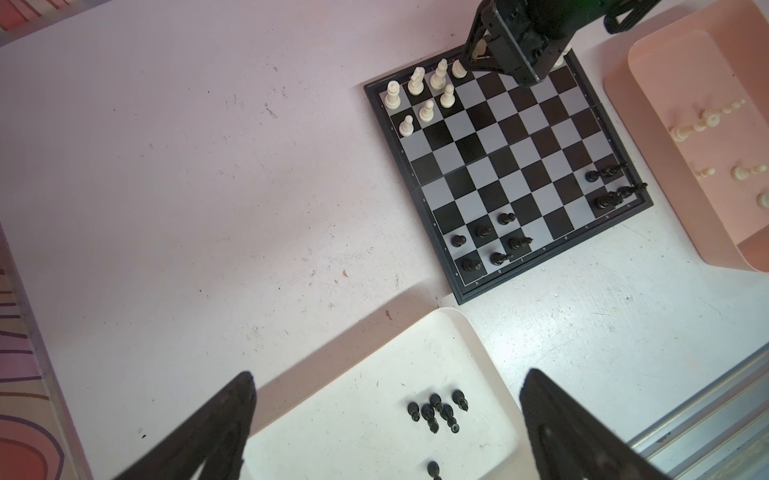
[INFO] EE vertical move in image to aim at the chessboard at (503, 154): up
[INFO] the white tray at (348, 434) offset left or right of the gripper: left 3.7 centimetres
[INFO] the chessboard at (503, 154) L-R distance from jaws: right 13.5 centimetres
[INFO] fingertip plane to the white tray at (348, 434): 10.1 centimetres
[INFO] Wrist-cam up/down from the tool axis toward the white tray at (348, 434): down
